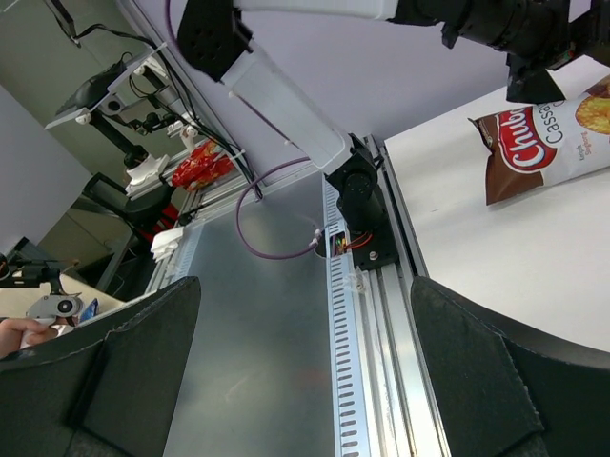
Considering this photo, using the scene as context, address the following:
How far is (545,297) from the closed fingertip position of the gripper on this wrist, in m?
0.37

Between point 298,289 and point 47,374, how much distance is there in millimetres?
553

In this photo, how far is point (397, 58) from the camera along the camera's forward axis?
2.460 feet

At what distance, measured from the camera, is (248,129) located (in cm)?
84.5

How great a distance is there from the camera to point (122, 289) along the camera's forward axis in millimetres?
2716

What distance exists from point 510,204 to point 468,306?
48.6 centimetres

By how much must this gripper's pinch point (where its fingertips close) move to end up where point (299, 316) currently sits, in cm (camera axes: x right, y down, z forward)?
(-1.2, 10.8, 41.9)

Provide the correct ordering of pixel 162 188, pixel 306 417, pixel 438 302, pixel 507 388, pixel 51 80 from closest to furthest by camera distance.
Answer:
pixel 507 388
pixel 438 302
pixel 306 417
pixel 162 188
pixel 51 80

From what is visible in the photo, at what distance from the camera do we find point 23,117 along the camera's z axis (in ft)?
7.59

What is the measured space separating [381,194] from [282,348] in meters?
0.32

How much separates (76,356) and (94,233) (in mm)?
3306

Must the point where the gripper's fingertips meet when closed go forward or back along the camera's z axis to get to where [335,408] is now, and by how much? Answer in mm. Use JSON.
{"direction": "forward", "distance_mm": 285}

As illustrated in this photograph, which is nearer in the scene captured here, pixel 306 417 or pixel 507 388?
pixel 507 388

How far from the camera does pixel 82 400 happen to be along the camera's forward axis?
0.07 meters

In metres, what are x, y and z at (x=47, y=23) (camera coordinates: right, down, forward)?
(-1.434, -1.149, 2.024)

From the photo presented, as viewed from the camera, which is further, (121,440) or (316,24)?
(316,24)

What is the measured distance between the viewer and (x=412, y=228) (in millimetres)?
589

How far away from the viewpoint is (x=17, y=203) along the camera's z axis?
6.965 feet

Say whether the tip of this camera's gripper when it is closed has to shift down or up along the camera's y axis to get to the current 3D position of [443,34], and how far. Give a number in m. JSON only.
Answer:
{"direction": "up", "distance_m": 0.263}

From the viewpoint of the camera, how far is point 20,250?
6.558ft

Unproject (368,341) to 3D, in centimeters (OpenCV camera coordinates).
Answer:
(7.7, 14.0, 47.9)

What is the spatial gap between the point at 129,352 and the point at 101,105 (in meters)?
0.95

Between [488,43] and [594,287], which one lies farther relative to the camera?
[488,43]

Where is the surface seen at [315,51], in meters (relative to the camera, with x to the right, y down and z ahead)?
(0.012, -0.361, 0.741)

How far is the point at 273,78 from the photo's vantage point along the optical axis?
439mm

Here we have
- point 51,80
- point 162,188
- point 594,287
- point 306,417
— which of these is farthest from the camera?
point 51,80

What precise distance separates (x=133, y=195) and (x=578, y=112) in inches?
54.55
